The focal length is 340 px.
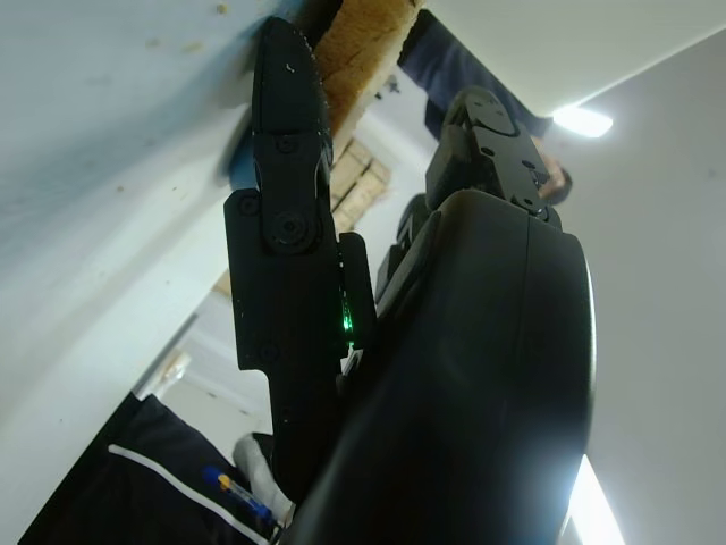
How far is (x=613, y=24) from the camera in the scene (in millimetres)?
214

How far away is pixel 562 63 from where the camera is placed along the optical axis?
25.0cm

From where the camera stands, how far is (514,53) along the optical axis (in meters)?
0.264

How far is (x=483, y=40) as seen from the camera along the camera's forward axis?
268 millimetres

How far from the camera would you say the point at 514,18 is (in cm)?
24.5
